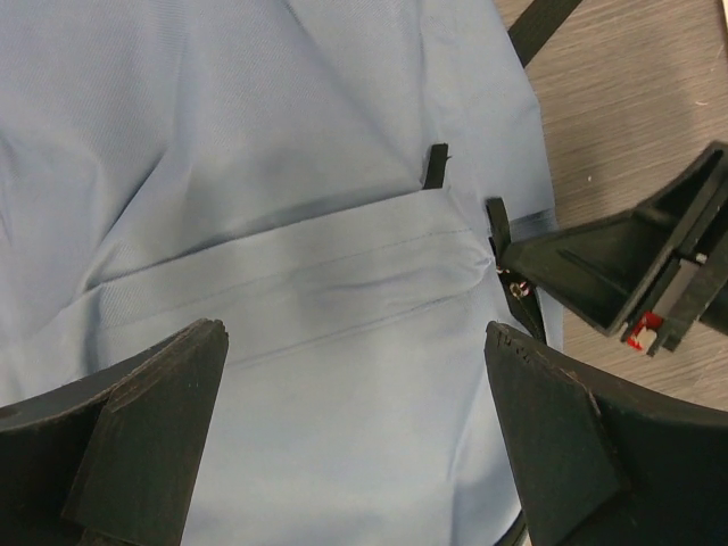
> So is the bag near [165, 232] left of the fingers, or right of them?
left
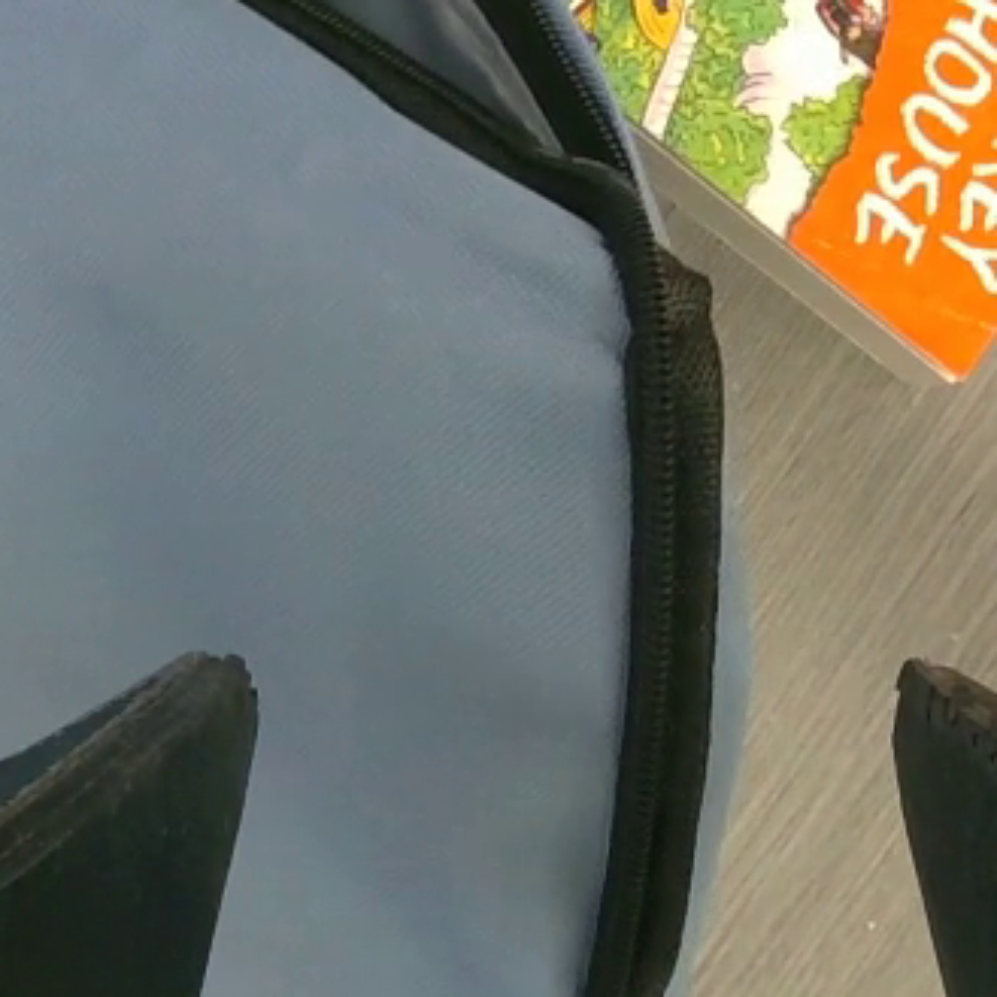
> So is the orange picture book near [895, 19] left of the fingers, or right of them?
right
